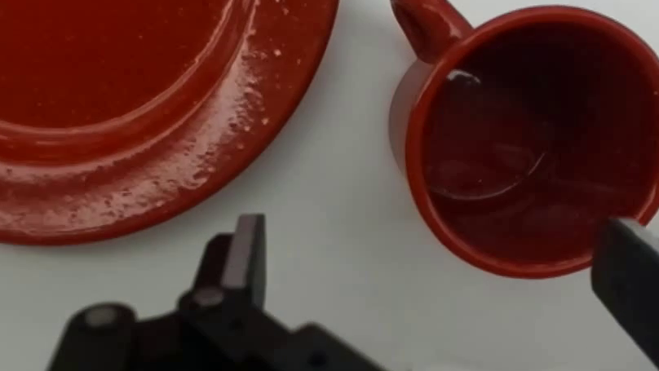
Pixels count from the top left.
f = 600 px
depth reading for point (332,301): 29 cm.
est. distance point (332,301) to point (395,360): 4 cm.
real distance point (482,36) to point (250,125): 11 cm.
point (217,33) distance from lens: 26 cm.
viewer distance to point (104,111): 27 cm.
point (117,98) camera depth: 27 cm.
